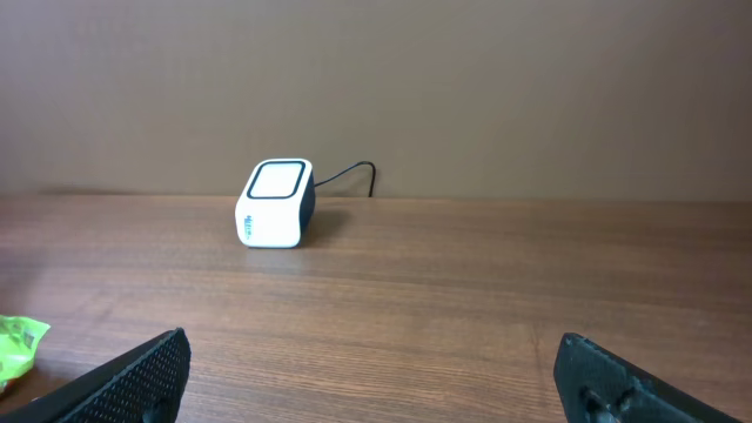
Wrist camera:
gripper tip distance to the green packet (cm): 37
